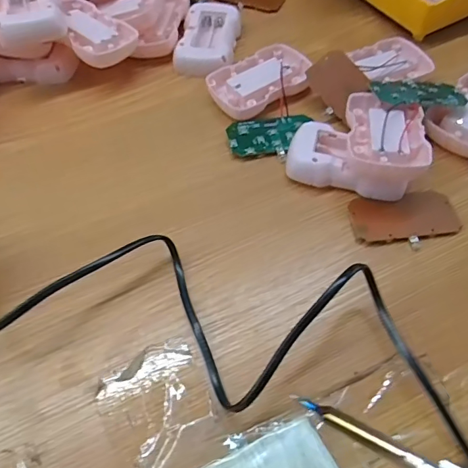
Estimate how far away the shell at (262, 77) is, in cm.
38.3
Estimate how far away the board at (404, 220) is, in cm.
31.3
